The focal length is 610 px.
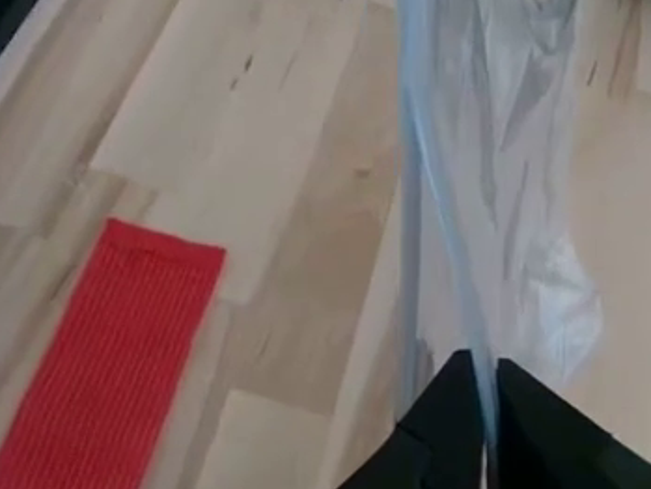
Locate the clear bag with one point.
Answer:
(456, 340)

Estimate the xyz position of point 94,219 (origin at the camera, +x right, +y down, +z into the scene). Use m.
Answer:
(-0.095, -0.010, 0.273)

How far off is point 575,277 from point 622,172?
3.19 inches

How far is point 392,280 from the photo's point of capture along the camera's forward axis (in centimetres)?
28.2

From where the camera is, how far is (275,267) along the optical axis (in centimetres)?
27.6

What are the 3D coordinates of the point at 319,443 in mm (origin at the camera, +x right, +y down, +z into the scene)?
(-2, 82, 249)

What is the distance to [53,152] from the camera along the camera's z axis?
0.282 metres

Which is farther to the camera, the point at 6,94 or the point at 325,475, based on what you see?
the point at 6,94

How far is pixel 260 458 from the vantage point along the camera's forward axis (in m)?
0.243

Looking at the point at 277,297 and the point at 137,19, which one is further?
the point at 137,19

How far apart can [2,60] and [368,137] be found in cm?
16.4

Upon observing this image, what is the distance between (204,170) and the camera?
0.290 m

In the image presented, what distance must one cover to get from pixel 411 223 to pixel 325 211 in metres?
0.042

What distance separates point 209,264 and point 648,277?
22.8 cm

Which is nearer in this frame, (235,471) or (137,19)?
(235,471)

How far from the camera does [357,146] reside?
0.308 meters

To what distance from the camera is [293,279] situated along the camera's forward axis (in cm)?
27.5

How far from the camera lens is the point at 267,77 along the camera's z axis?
12.42 inches
